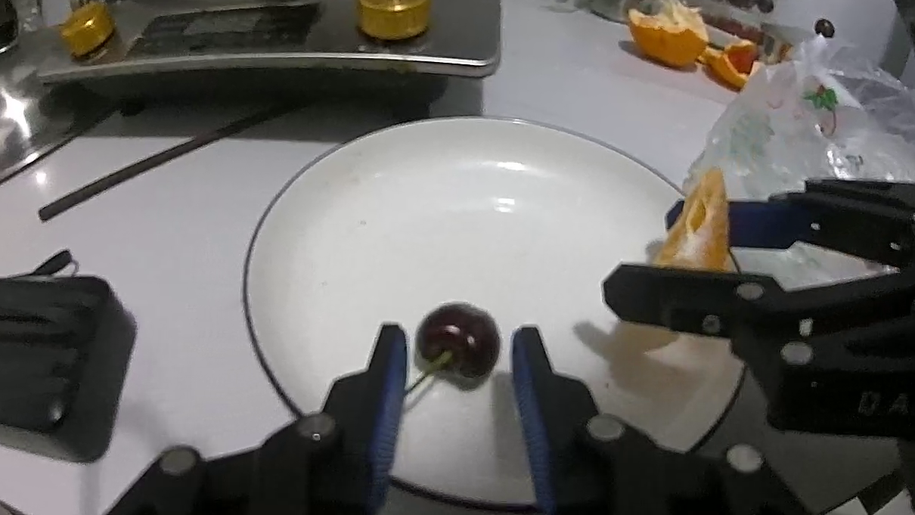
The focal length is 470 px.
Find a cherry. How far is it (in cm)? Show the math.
Position in the image: (460, 339)
Edge pixels: (417, 329), (498, 356)
Span in pixels = √((498 − 417)² + (356 − 329)²) = 85 px
Physical span ≈ 2.6 cm
Depth = focal length × physical span ÷ span in pixels = 470 × 2.6 ÷ 85 = 14.4 cm
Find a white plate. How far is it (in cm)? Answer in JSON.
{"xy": [382, 221], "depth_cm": 20.2}
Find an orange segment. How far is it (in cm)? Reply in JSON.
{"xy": [699, 224], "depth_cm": 14.5}
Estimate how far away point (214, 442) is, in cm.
12.7
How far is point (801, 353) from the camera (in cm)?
7.1
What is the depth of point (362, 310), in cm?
16.7
